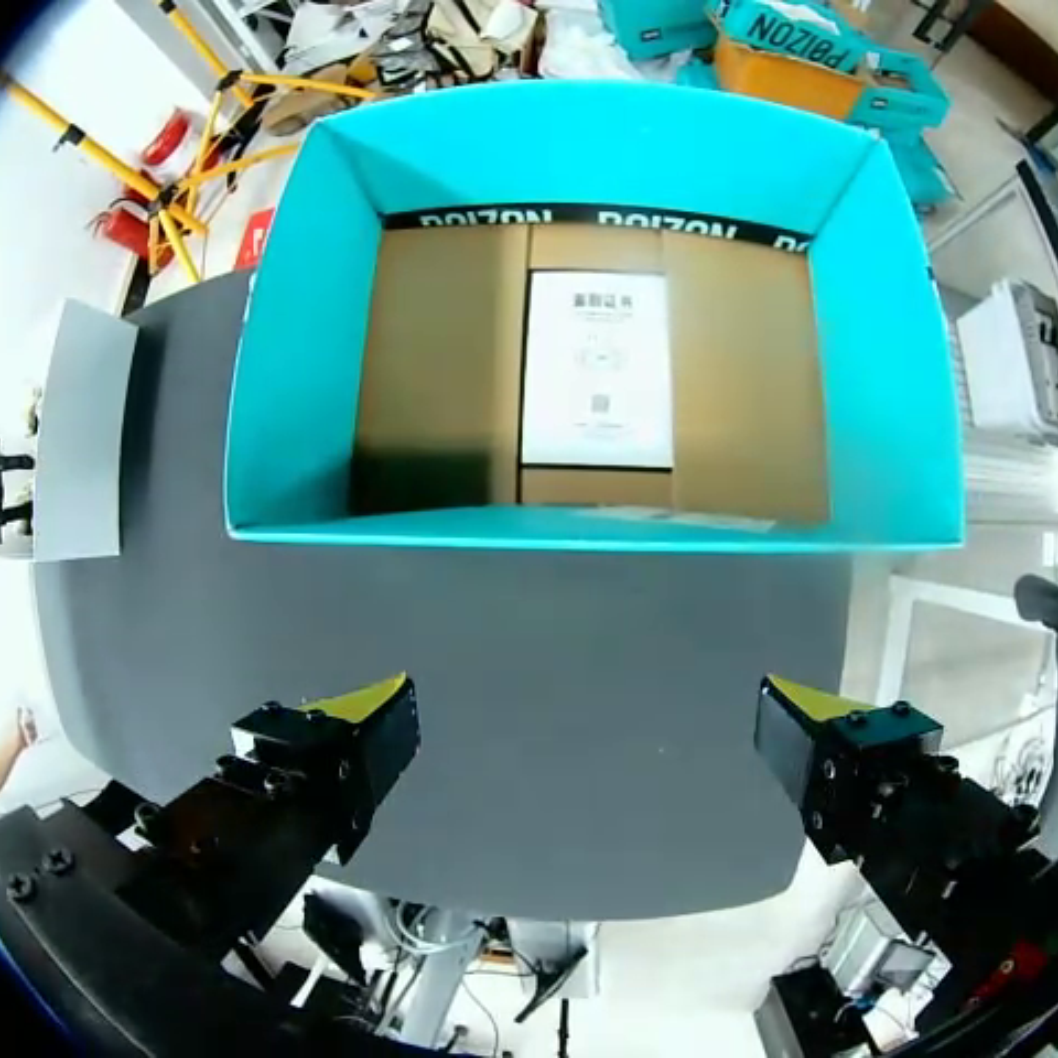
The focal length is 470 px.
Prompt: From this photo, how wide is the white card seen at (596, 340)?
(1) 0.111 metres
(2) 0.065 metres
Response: (1) 0.111 metres

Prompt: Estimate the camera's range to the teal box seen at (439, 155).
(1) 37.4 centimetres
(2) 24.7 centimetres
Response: (2) 24.7 centimetres

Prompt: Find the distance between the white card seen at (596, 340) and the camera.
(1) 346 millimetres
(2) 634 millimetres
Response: (1) 346 millimetres

